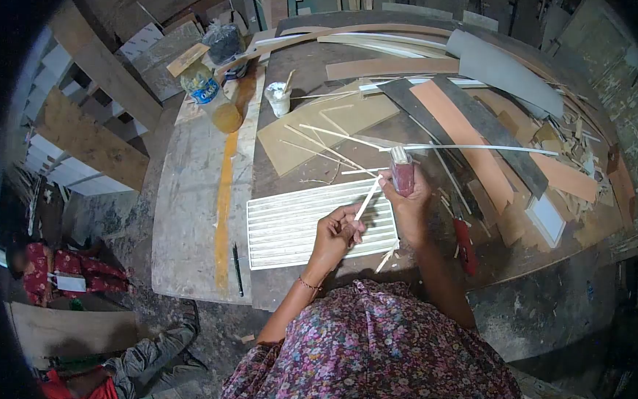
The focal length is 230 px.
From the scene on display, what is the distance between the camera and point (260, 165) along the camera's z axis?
571 mm

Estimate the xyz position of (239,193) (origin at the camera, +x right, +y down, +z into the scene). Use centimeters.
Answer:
(-23.1, -2.0, 62.5)

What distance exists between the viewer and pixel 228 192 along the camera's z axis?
24.97 inches

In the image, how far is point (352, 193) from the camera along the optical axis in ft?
1.688

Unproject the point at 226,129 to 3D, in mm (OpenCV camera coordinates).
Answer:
(-312, -237, 687)

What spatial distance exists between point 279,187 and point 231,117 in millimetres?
322

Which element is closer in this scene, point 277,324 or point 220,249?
point 277,324

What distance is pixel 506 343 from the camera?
89.0 centimetres

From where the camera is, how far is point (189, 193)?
661 mm

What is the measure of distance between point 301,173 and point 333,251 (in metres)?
0.267

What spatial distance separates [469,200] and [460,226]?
0.236 ft

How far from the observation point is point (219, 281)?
55.1 cm

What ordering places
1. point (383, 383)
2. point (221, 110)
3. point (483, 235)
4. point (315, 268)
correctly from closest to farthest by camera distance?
point (383, 383) < point (315, 268) < point (483, 235) < point (221, 110)

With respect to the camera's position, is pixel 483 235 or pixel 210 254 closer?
pixel 483 235

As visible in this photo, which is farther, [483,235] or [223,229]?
[223,229]

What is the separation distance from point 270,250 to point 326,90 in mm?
484

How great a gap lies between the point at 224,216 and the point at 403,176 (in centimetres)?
50.7

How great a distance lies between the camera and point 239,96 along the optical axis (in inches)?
29.84

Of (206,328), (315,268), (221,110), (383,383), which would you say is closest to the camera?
(383,383)

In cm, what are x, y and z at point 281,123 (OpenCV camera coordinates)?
(-10.6, -20.8, 59.1)

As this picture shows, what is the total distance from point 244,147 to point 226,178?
0.112 m

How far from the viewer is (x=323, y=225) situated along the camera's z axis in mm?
348

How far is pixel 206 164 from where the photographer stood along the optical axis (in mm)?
684
